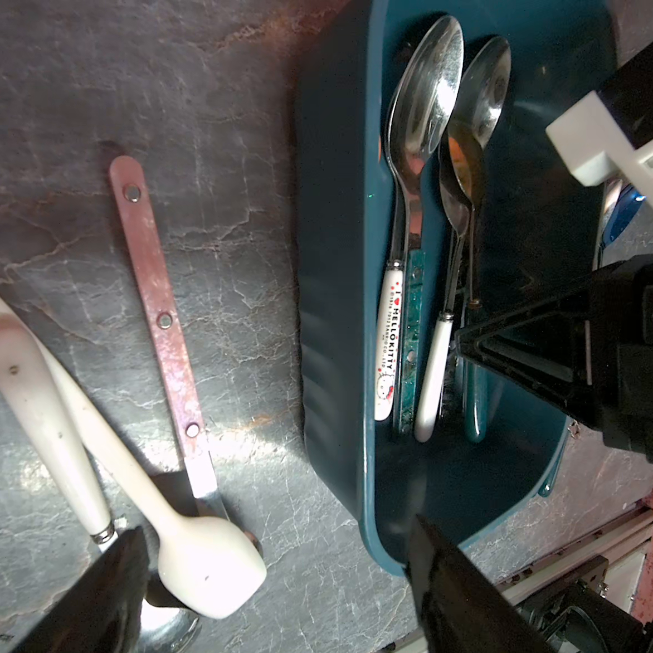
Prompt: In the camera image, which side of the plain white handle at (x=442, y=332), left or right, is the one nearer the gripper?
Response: left

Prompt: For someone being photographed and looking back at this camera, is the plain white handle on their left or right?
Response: left

